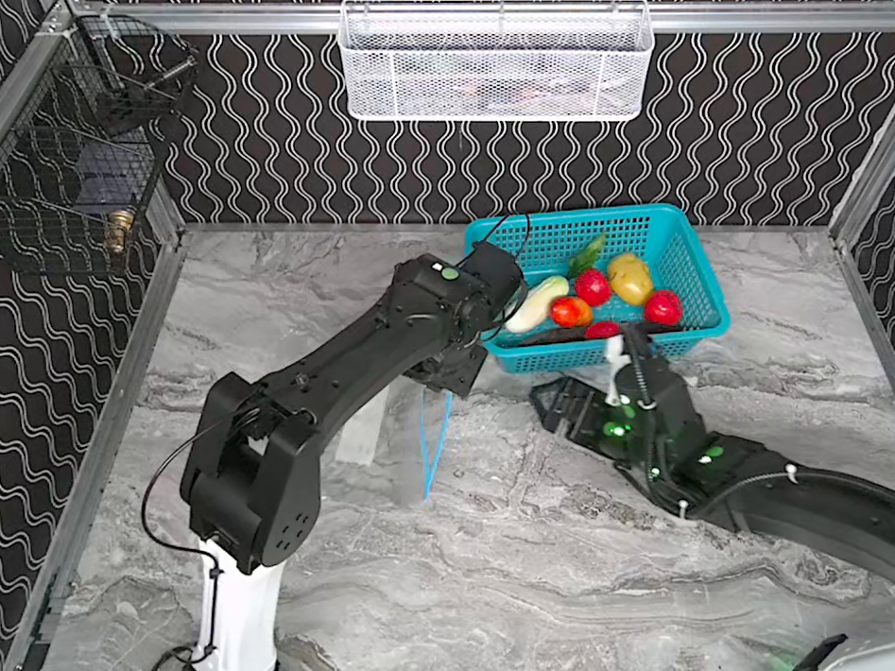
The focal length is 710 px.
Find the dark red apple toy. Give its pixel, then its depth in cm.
(593, 288), 107.8 cm
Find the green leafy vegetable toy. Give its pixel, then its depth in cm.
(585, 261), 111.6 cm
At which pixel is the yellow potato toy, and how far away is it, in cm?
(628, 278), 110.3 cm
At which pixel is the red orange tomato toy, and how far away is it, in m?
(567, 311), 1.045 m
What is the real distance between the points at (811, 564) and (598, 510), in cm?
26.4
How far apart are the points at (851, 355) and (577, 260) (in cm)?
43.6
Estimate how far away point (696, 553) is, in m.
0.883
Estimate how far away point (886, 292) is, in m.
1.147
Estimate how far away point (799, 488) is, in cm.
57.5
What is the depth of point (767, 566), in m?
0.873
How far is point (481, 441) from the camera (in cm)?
97.9
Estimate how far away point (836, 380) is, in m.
1.038
